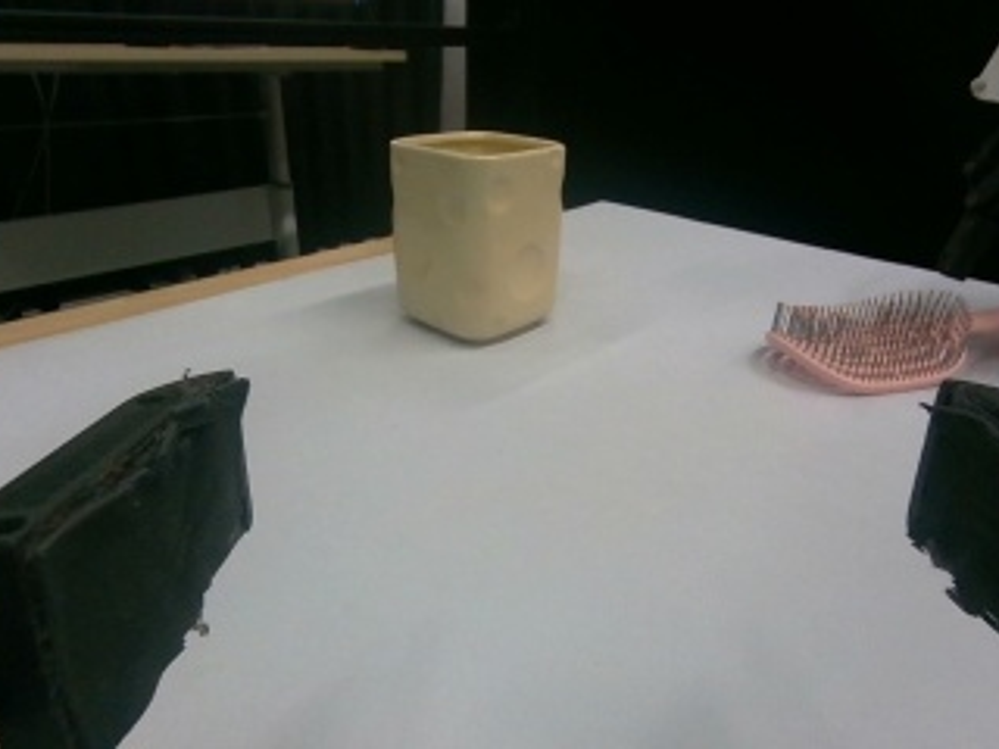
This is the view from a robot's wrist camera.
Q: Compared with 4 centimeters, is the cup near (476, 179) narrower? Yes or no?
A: No.
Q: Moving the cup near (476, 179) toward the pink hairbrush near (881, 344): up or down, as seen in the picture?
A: Down.
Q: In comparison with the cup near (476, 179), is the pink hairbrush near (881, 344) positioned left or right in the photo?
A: Right.
